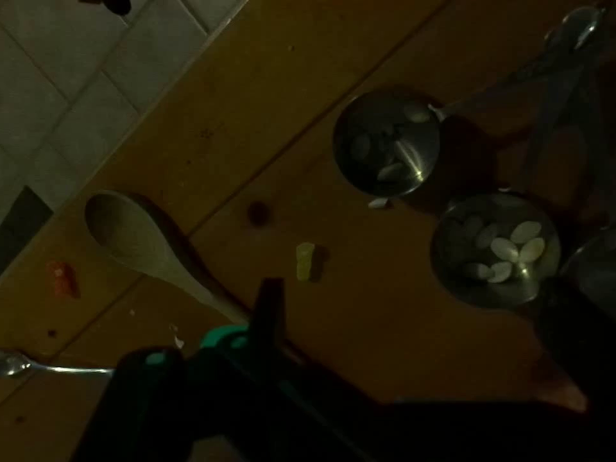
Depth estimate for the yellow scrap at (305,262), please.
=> 339 mm
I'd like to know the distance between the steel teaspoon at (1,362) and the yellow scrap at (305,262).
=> 345 mm
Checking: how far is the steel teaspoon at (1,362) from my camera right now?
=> 474 mm
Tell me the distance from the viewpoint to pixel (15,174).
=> 1558 mm
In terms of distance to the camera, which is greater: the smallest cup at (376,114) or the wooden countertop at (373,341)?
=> the wooden countertop
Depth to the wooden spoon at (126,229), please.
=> 370 mm
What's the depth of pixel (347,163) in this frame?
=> 290 mm
